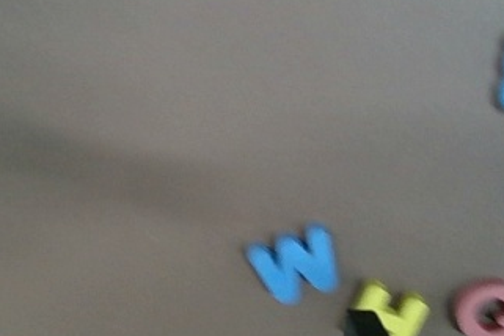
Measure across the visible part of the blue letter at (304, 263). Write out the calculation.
True span ≈ 3.7 cm
Edges: (261, 279), (334, 253)
Apparent span = √((334 − 261)² + (279 − 253)²) = 77 px
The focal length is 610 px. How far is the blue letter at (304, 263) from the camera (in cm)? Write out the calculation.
Depth = focal length × true span ÷ apparent span = 610 × 3.7 ÷ 77 = 29.3 cm
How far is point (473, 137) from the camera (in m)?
0.28
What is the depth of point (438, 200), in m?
0.28
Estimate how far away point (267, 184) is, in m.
0.29
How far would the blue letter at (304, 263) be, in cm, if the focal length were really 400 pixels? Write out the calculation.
Depth = focal length × true span ÷ apparent span = 400 × 3.7 ÷ 77 = 19.2 cm
